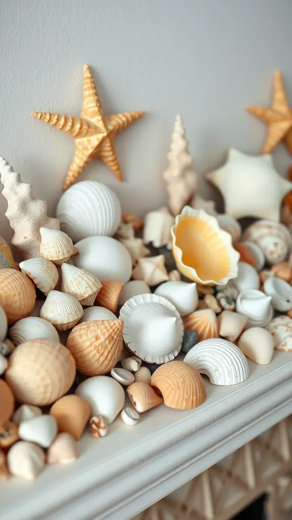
<question>Can you tell me which is farther away, the point at (190,396) or the point at (63,48)? Answer in a sentence.</question>
<answer>Ranking the point at (190,396) and the point at (63,48) by depth, the farther comes out as the point at (63,48).</answer>
<question>What's the distance from my viewpoint to the golden starfish at (90,131) in metres? Roughly is fine. Answer in a sentence.</question>
<answer>The distance from the camera to the golden starfish at (90,131) is 0.57 meters.</answer>
<question>If you measured from the camera, would the point at (275,134) or the point at (214,378) be closer? Answer in a sentence.</question>
<answer>Depth-wise, of the point at (275,134) and the point at (214,378), the nearer is the point at (214,378).</answer>
<question>Could you tell me how far apart the point at (63,48) and the point at (190,396) really are in metres? Roughly is fine. Answer in a sentence.</question>
<answer>In the real scene, the point at (63,48) and the point at (190,396) are separated by 0.34 meters, point to point.</answer>
